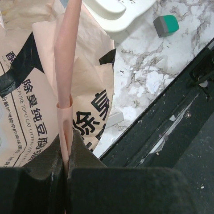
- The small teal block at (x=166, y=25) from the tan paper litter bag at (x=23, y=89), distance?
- ~414 mm.
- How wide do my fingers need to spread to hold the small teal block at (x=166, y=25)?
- ~56 mm.
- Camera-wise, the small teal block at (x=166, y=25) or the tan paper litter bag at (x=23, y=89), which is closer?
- The tan paper litter bag.
